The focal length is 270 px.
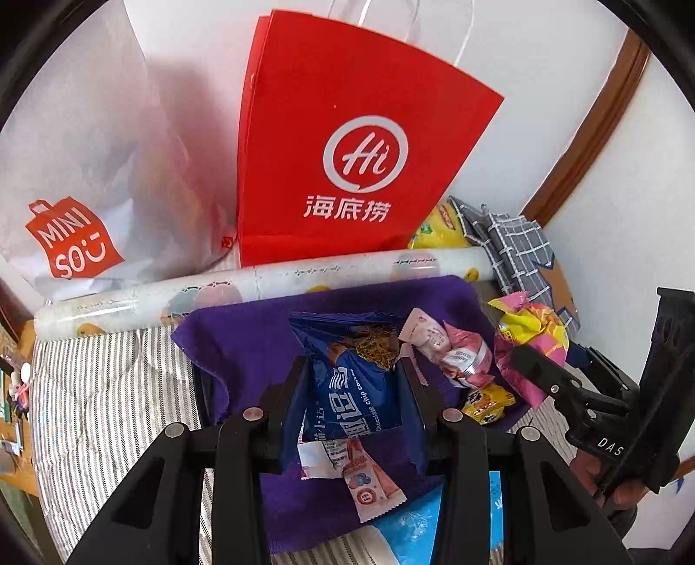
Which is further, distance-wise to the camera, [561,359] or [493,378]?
[493,378]

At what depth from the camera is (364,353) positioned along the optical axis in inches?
4.49

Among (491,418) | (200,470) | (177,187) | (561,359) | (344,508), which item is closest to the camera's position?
(200,470)

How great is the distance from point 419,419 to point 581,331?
2.317 ft

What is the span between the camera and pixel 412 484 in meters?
0.183

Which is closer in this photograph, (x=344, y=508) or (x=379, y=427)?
(x=379, y=427)

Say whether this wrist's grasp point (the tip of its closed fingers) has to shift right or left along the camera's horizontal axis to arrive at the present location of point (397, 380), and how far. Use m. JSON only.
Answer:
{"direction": "right", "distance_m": 0.019}

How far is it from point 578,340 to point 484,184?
1.523 feet

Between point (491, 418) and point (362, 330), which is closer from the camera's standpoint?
point (362, 330)

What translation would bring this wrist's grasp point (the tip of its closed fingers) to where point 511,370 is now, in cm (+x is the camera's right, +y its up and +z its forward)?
(11.1, -1.7, 2.8)

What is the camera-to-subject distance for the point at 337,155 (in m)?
0.218

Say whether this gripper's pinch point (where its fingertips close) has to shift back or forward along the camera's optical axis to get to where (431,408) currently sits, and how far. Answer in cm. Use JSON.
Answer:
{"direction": "back", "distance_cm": 4.9}

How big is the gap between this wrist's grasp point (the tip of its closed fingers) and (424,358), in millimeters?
180

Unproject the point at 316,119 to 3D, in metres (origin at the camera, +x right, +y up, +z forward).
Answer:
(-0.030, 0.144, 0.181)

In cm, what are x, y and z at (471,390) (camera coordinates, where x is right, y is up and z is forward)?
(12.6, -9.9, 25.2)

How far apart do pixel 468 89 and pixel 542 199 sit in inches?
20.72

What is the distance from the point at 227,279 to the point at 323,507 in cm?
21.5

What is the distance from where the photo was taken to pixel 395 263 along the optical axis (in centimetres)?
30.8

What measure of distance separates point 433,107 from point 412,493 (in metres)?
0.328

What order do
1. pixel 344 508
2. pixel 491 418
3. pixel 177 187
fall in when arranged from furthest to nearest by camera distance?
1. pixel 491 418
2. pixel 177 187
3. pixel 344 508

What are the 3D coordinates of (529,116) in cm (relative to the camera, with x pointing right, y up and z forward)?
(33.3, 34.0, 33.4)

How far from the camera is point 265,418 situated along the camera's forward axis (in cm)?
7.5

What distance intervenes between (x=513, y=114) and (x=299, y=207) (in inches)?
16.54

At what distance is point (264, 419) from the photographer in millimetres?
74

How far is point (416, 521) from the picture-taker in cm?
13.3

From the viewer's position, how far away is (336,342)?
0.116 metres

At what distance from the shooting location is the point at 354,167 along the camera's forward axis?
0.766 feet
